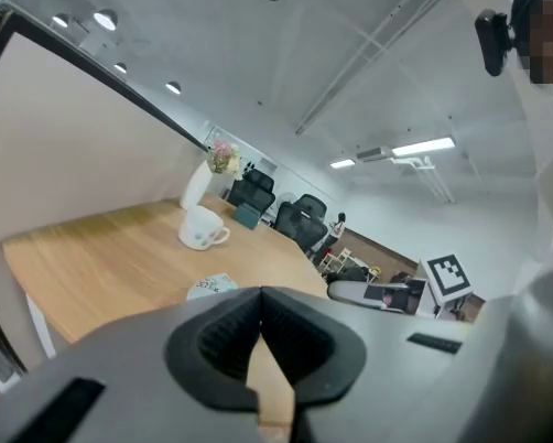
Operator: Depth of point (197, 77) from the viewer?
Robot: Approximately 3.61 meters.
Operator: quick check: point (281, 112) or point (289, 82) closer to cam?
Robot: Point (289, 82), it seems.
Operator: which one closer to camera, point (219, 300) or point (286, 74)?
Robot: The nearer one is point (219, 300).
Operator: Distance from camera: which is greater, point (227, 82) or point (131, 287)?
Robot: Point (227, 82) sits farther back.
